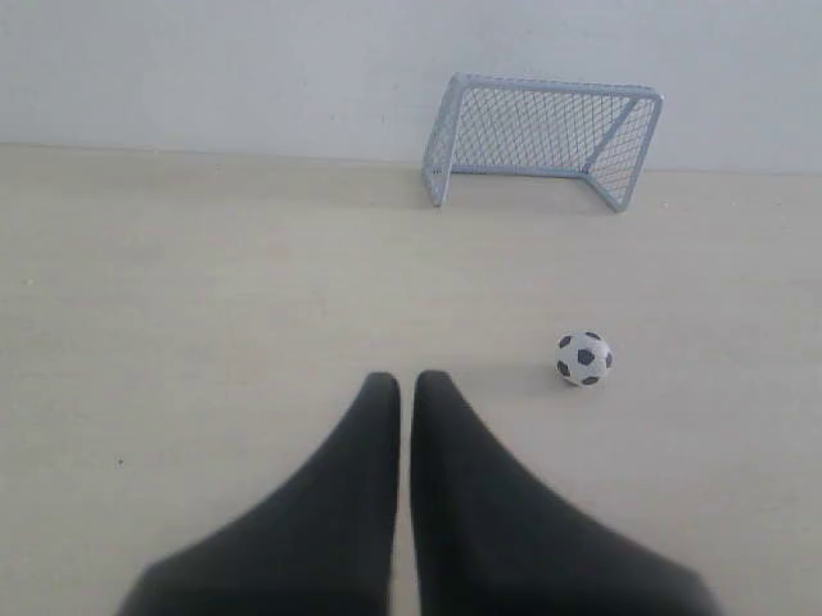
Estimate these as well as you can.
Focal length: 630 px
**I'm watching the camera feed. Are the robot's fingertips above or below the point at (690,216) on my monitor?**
below

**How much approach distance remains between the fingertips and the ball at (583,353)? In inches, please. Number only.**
10

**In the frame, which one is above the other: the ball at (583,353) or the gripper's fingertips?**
the ball at (583,353)

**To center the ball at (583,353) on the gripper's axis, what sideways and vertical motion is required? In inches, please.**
4 to the right / 4 down

